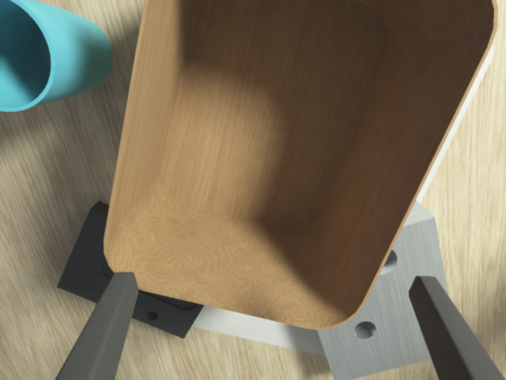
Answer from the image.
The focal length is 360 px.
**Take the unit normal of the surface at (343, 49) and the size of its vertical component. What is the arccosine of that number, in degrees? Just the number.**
0

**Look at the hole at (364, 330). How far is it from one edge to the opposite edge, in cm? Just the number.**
1.9

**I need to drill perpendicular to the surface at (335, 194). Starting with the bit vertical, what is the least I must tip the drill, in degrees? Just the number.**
90

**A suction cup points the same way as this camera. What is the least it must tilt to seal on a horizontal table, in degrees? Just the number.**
21

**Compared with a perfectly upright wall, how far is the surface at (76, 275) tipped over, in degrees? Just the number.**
90

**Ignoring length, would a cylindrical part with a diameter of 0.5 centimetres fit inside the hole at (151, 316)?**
Yes.

